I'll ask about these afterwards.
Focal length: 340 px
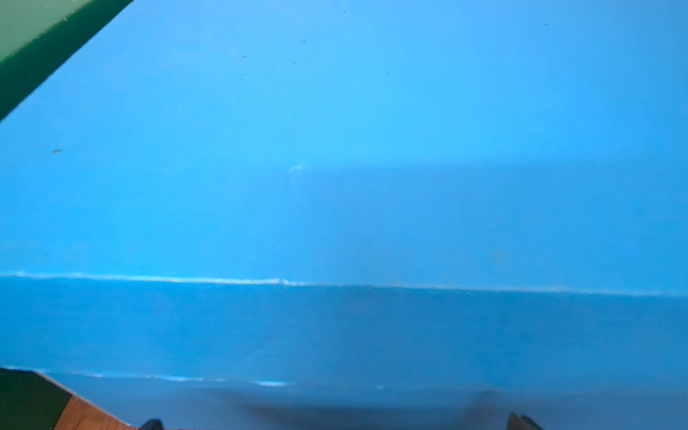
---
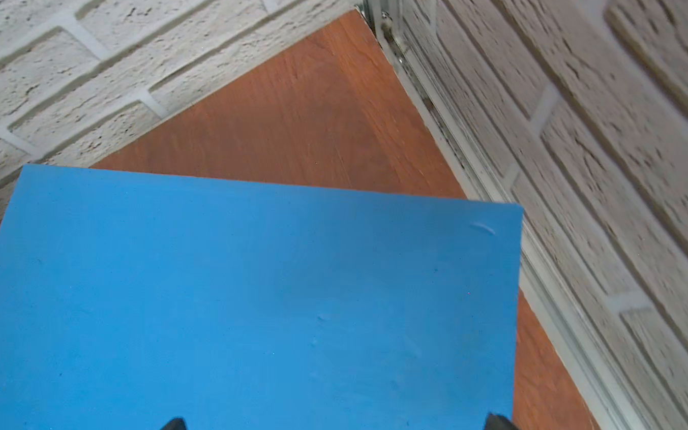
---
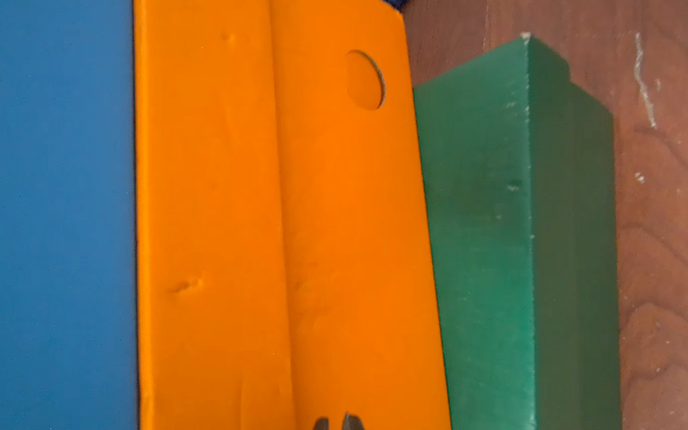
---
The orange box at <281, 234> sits 0.107 meters from the camera.
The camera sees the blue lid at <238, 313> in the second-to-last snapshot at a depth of 0.178 meters.
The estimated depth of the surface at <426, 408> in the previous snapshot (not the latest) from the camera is 0.150 meters.
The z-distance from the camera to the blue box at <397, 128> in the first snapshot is 0.087 meters.
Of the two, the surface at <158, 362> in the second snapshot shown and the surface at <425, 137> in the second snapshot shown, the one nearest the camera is the surface at <158, 362> in the second snapshot shown.
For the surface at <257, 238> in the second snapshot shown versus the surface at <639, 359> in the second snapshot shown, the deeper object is the surface at <639, 359> in the second snapshot shown.
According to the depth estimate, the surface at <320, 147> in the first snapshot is 0.082 meters from the camera.
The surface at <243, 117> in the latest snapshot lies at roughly 0.106 meters from the camera.
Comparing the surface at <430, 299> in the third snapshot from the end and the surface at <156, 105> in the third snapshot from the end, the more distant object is the surface at <156, 105> in the third snapshot from the end.
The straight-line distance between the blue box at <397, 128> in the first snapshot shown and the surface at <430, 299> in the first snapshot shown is 0.043 meters.
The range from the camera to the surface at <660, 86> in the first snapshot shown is 0.098 meters.
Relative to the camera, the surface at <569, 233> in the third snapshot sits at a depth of 0.143 meters.
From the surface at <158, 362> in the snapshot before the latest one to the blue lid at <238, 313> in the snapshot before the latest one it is 0.050 meters.
